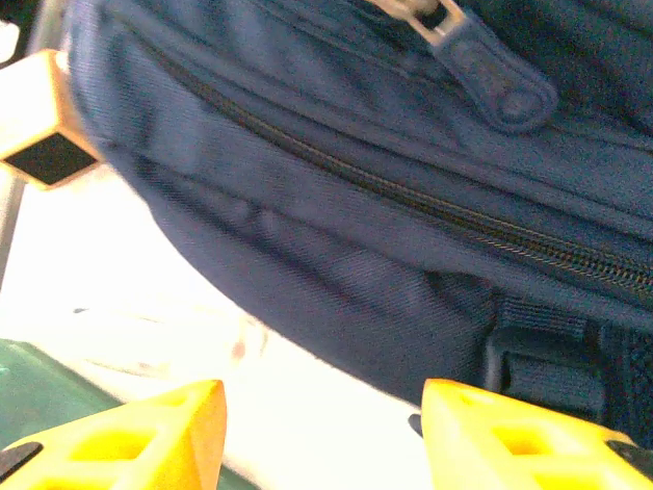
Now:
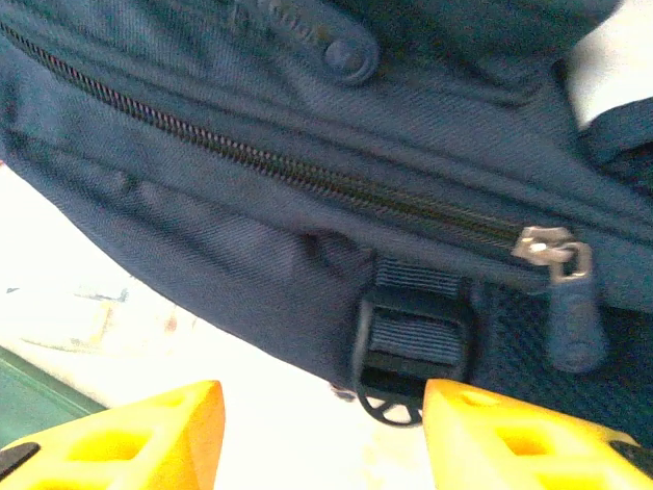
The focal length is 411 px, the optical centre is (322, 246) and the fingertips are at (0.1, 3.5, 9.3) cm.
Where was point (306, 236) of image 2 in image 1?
[429, 273]
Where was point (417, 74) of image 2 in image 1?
[581, 123]
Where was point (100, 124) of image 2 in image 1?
[242, 155]
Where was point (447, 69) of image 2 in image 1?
[611, 119]
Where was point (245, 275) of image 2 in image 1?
[363, 308]
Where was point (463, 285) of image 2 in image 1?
[588, 327]
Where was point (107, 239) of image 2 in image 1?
[213, 262]
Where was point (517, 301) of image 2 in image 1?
[648, 345]
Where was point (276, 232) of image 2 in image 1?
[398, 268]
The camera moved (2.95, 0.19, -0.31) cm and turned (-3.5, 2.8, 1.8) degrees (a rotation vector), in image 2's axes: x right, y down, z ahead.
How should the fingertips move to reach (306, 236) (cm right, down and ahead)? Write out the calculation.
In image 1: (429, 273)
Lens distortion: small
With the camera's turn undone = (429, 273) rotated by (3.5, -2.8, -1.8) degrees = (408, 245)
Disparity in x = 408 - 306 = 102 px
Pixels from centre = 408 - 322 = 86 px
Depth = (focal length * move right - pixels from centre * move ahead) / disparity = (411 * 2.95 - 86 * (-0.31)) / 102 = (1212.45 - (-26.66)) / 102 = 1239.11 / 102 = 12.1 cm
Right of the camera = (x - centre x) * depth / focal length = (306 - 322) * 12.1 / 411 = -0.5 cm
Down from the camera = (y - centre y) * depth / focal length = (236 - 246) * 12.1 / 411 = -0.3 cm
From the fingertips = (right, down, depth) - fingertips = (-0.5, -0.3, 12.1) - (0.1, 3.5, 9.3) = (-0.6, -3.8, 2.8) cm
Is that point where the fingertips would close? no
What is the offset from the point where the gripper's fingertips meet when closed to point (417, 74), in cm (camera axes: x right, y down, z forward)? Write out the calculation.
In image 1: (581, 123)
Lens distortion: small
With the camera's turn undone = (581, 123) rotated by (3.5, -2.8, -1.8) degrees = (554, 91)
Disparity in x = 554 - 417 = 137 px
Pixels from centre = 554 - 322 = 232 px
Depth = (focal length * move right - pixels from centre * move ahead) / disparity = (411 * 2.95 - 232 * (-0.31)) / 137 = (1212.45 - (-71.92)) / 137 = 1284.37 / 137 = 9.4 cm
Right of the camera = (x - centre x) * depth / focal length = (417 - 322) * 9.4 / 411 = 2.2 cm
Down from the camera = (y - centre y) * depth / focal length = (74 - 246) * 9.4 / 411 = -3.9 cm
From the fingertips = (right, down, depth) - fingertips = (2.2, -3.9, 9.4) - (0.1, 3.5, 9.3) = (2.1, -7.4, 0.1) cm
Is that point where the fingertips would close? no
